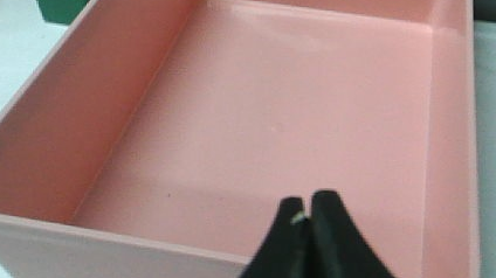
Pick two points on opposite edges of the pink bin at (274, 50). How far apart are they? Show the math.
Real size ≈ 24.6 cm
Opposite edges: (1, 113), (473, 101)
Apparent size = √((473 − 1)² + (113 − 101)²) = 472 px
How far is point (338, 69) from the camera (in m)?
0.473
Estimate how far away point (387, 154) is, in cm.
40.9
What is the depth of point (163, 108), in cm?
43.3
